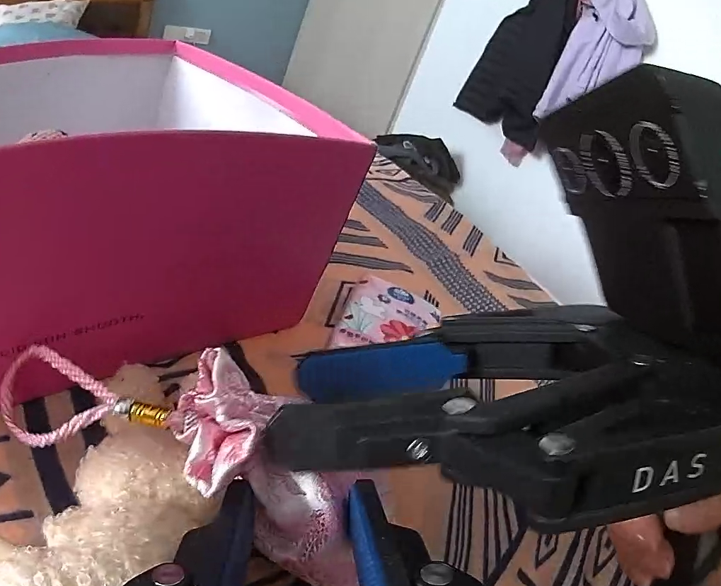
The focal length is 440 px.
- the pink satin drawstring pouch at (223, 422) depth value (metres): 0.10
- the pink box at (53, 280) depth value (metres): 0.12
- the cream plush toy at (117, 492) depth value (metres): 0.10
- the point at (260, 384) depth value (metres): 0.19
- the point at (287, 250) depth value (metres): 0.19
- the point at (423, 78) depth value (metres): 1.69
